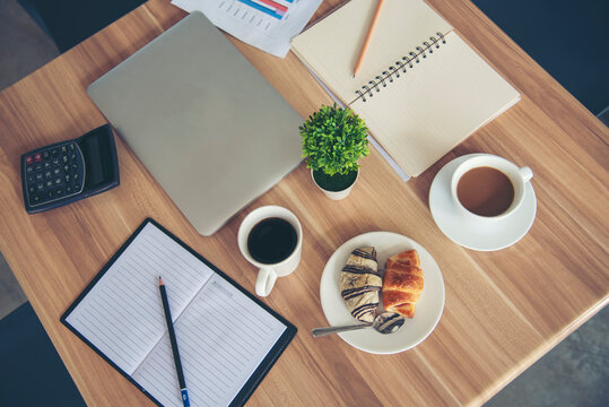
Pixel (441,336) closer than 40 centimetres to the lens?

no

Under 43 centimetres from the camera, the black calculator?

no

What depth would a depth sensor at the camera report for the blank notebook page at pixel (436,104)?

83 centimetres

Length of the straight line joining the croissant at pixel (362,284) and the white round plate at pixel (423,305)?

10 centimetres

